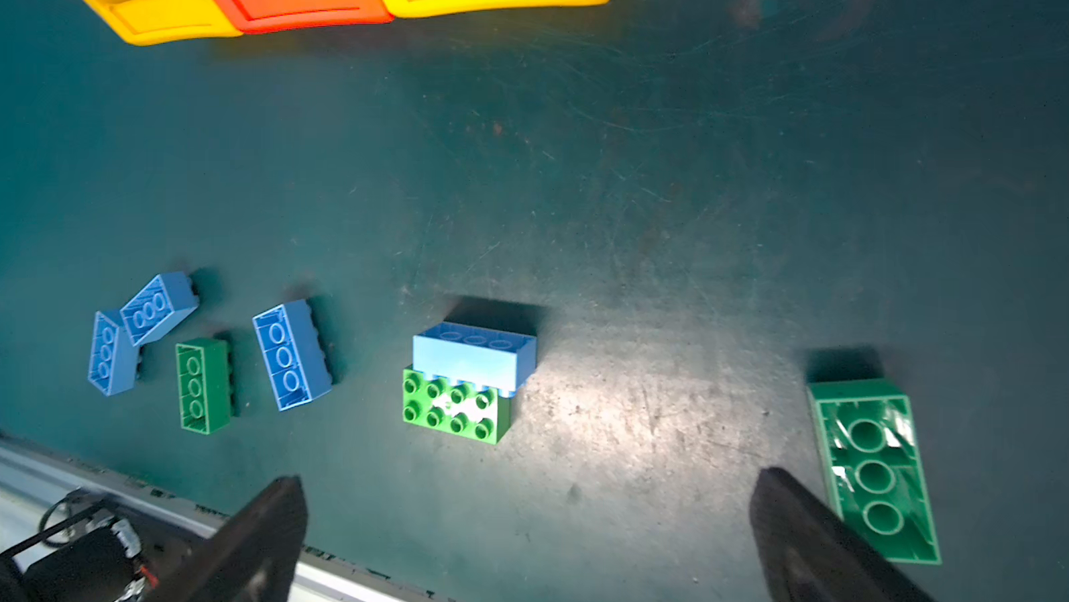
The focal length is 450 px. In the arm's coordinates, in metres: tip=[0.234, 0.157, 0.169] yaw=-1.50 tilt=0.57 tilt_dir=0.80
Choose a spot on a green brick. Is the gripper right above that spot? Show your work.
Green brick: at (873, 470)
Where the gripper would land: (621, 332)
Gap right in the image ≈ 0.103 m
Gap up in the image ≈ -0.040 m
Image right, in the arm's axes = (cos(yaw), sin(yaw)) = (cos(-1.50), sin(-1.50)) = (0.071, -0.997)
Image up, in the arm's axes = (-sin(yaw), cos(yaw)) = (0.997, 0.071)
Move = gap right × image right + gap up × image up = 0.103 × (0.071, -0.997) + (-0.040) × (0.997, 0.071) = (-0.033, -0.106) m
Goal = tip + move = (0.234, 0.157) + (-0.033, -0.106) = (0.201, 0.051) m
Distance to move = √((-0.033)² + (-0.106)²) = 0.111 m
Lined up (within 0.02 m)? 0.111 ≥ 0.02, so no
